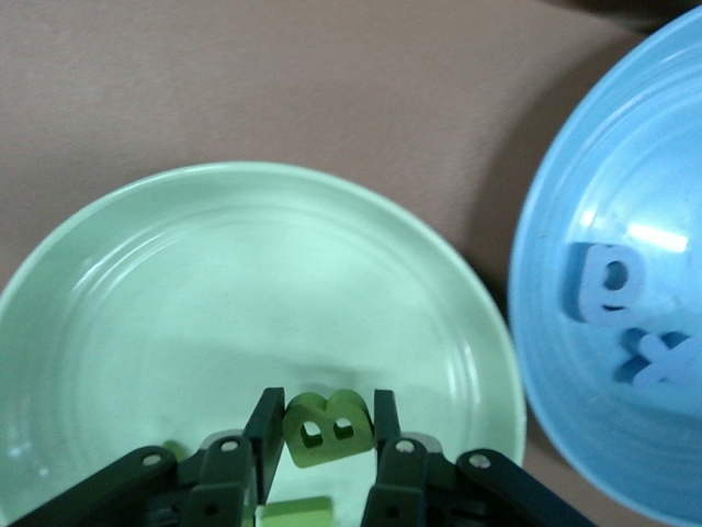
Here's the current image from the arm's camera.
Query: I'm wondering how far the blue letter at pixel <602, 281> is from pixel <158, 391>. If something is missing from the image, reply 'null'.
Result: Estimated: 18.1 centimeters.
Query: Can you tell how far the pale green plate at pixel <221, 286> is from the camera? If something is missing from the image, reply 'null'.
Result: Estimated at 16.5 centimeters.
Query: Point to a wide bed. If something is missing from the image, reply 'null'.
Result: null
